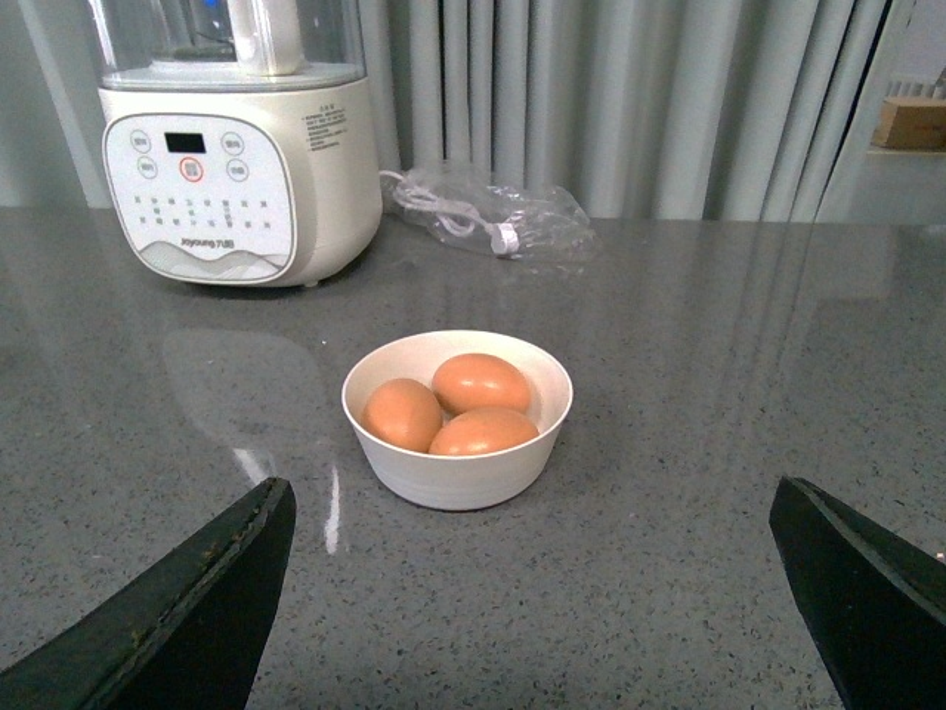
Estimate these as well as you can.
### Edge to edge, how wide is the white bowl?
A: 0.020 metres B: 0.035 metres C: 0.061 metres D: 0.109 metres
D

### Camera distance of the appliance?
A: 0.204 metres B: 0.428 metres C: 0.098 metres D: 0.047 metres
B

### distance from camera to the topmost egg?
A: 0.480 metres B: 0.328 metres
B

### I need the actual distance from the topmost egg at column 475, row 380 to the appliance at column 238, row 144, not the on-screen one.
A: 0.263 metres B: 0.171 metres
A

